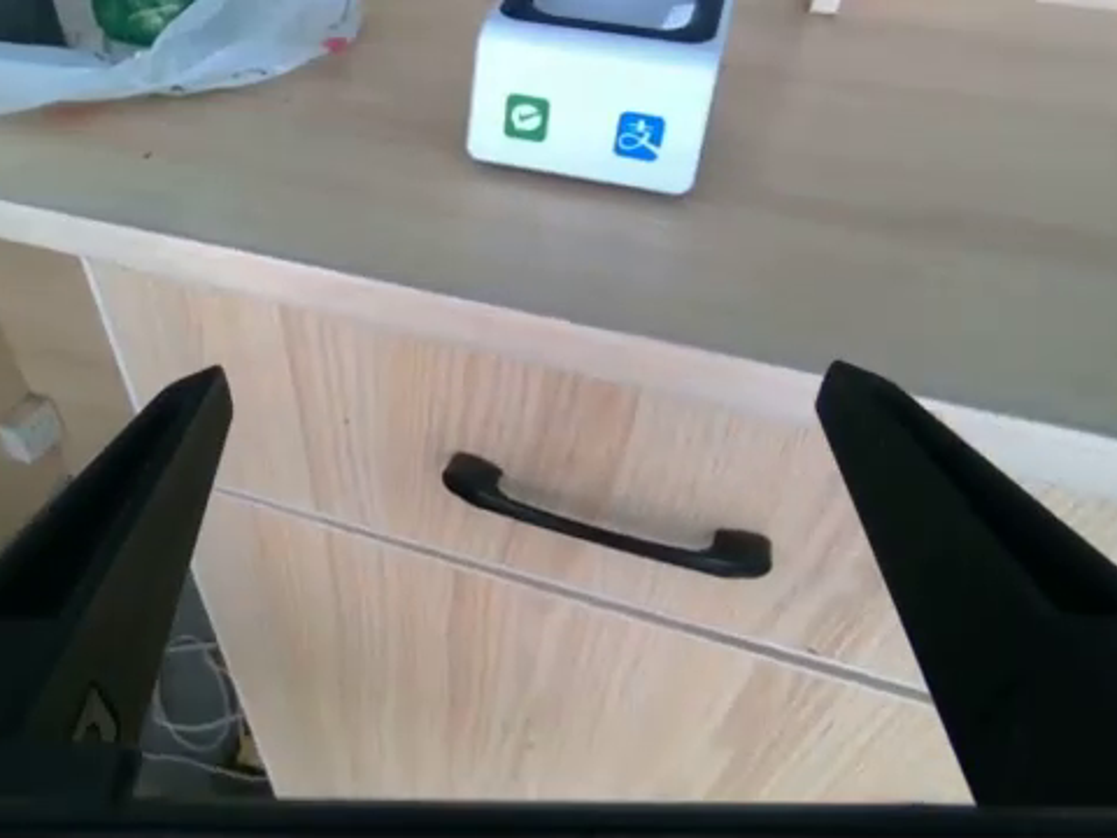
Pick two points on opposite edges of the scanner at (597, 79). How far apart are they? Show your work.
Real size ≈ 8.6 cm
Opposite edges: (475, 58), (711, 100)
Size in the image = √((711 − 475)² + (100 − 58)²) = 240 px
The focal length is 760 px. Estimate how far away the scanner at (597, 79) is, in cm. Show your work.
Depth = focal length × real size / size in the image = 760 × 8.6 / 240 = 27.2 cm
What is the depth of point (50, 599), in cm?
7.8
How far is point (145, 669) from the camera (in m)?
0.088
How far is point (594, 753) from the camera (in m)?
0.428
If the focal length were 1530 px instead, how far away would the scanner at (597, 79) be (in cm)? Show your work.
Depth = focal length × real size / size in the image = 1530 × 8.6 / 240 = 54.8 cm
